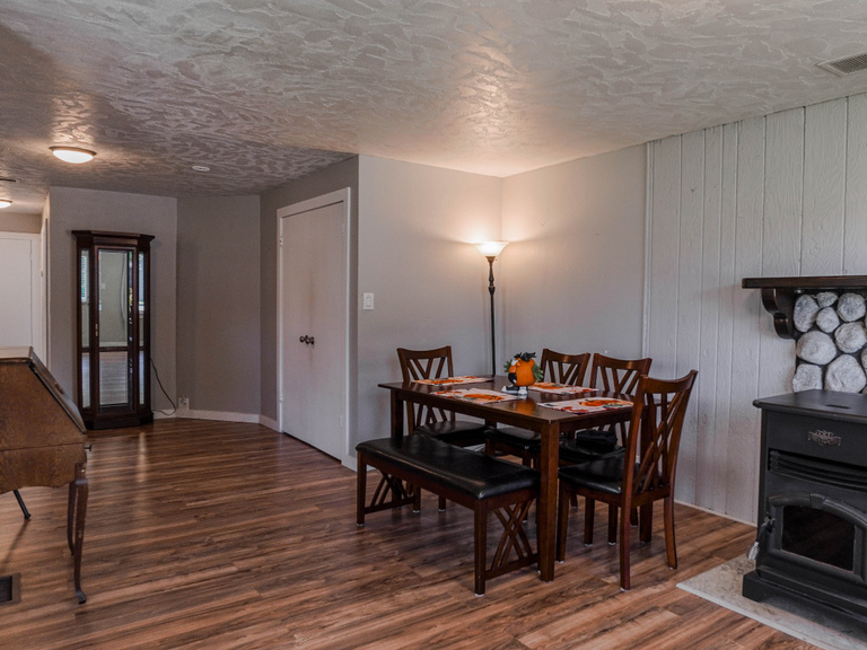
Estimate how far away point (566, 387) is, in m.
3.512
